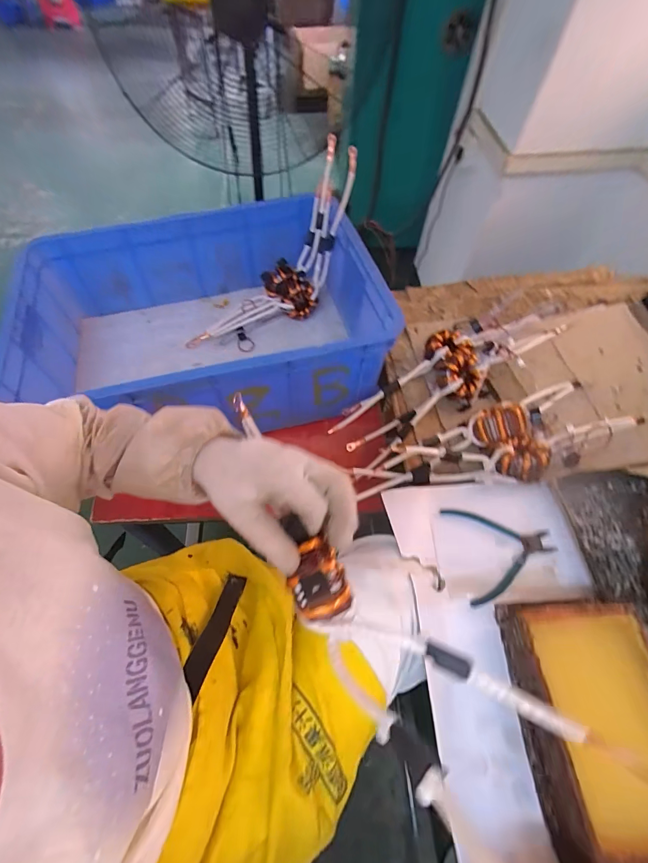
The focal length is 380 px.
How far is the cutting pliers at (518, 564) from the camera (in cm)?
51.4
